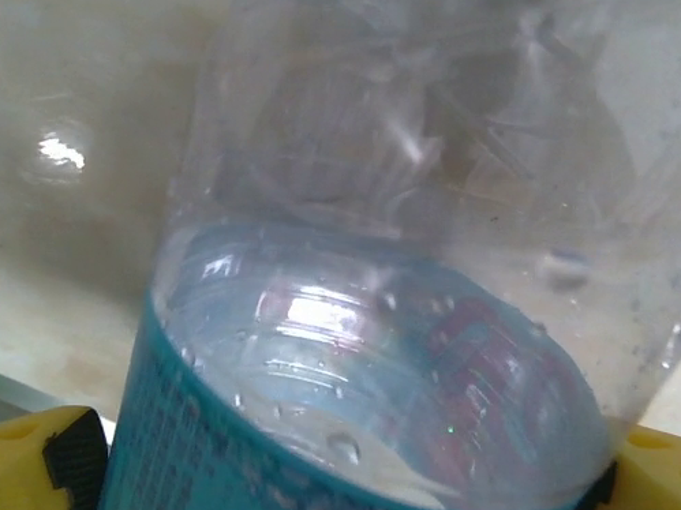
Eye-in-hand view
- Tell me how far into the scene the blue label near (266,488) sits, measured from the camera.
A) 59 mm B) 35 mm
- A)
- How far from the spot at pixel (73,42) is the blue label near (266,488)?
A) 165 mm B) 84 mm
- B)
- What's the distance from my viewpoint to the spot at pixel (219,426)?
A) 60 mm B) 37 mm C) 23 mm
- A)
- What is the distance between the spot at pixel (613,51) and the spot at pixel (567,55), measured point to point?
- 10 mm
